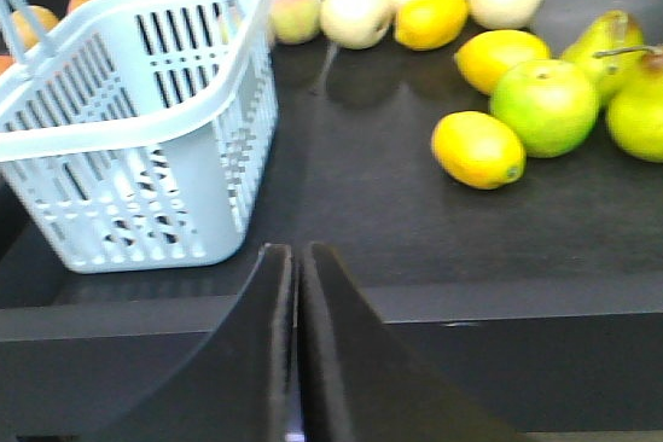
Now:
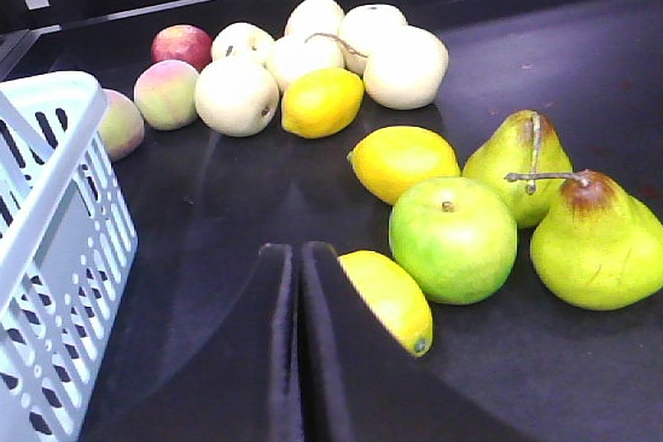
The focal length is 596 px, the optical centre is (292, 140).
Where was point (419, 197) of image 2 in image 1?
[519, 70]
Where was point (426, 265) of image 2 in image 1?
[522, 117]
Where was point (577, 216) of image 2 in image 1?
[651, 79]
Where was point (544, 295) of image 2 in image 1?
[615, 154]
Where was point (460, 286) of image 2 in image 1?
[548, 135]
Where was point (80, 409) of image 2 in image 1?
[250, 205]
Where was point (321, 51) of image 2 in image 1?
out of view
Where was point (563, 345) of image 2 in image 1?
[628, 185]
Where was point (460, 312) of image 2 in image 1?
[544, 163]
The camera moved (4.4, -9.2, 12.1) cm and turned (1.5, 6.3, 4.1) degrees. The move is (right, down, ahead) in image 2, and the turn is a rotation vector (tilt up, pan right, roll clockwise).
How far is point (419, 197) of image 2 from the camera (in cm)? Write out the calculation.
Match in image 1: (519, 70)
Lens distortion: small
Corrected for the turn = (519, 70) rotated by (-1.5, -6.3, -4.1) degrees = (441, 75)
Disparity in y = 75 - 197 = -122 px
Pixels from centre = 75 - 140 = -65 px
Depth = (focal length * move down - pixels from centre * move ahead) / disparity = (596 * (-9.2) - (-65) * 12.1) / (-122) = (-5483.2 - (-786.5)) / (-122) = -4696.7 / (-122) = 38.5 cm
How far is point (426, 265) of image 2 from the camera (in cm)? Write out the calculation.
Match in image 1: (522, 117)
Lens distortion: small
Corrected for the turn = (522, 117) rotated by (-1.5, -6.3, -4.1) degrees = (448, 120)
Disparity in y = 120 - 265 = -145 px
Pixels from centre = 120 - 140 = -20 px
Depth = (focal length * move down - pixels from centre * move ahead) / disparity = (596 * (-9.2) - (-20) * 12.1) / (-145) = (-5483.2 - (-242)) / (-145) = -5241.2 / (-145) = 36.1 cm
